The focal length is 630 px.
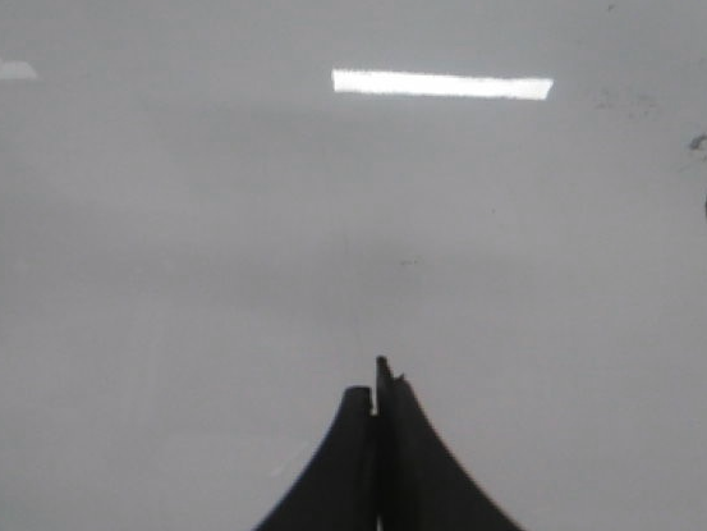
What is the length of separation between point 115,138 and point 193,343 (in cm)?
11.9

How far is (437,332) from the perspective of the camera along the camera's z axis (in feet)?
1.15

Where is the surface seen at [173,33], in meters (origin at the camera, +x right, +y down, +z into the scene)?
(-0.089, -0.115, 0.316)

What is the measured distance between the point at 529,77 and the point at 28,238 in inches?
11.03

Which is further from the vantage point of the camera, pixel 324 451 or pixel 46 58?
pixel 46 58

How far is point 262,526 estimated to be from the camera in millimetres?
72

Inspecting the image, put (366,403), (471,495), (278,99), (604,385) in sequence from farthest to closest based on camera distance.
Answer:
(604,385) > (278,99) > (366,403) > (471,495)

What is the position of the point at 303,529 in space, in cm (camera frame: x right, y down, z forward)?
(-0.6, 2.9, 7.1)

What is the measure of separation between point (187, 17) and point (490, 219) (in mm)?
184

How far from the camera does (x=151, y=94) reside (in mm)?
326

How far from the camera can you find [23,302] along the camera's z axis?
36.3 centimetres

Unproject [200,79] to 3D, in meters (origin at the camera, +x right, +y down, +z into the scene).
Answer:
(-0.078, -0.094, 0.322)

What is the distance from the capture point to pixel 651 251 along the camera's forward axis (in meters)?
0.33

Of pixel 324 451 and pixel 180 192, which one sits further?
pixel 180 192

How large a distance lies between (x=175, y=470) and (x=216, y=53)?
24.1 centimetres

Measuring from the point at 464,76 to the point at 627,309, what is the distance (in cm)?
15.3

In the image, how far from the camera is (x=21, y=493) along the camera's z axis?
0.39 meters

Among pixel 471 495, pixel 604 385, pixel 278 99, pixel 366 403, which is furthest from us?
pixel 604 385

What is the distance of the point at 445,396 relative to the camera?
36.1 centimetres

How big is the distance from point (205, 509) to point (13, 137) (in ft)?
0.79

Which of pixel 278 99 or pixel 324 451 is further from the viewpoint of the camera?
pixel 278 99

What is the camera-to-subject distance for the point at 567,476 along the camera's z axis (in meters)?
0.37

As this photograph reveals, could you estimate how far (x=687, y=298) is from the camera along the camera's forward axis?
1.108 ft
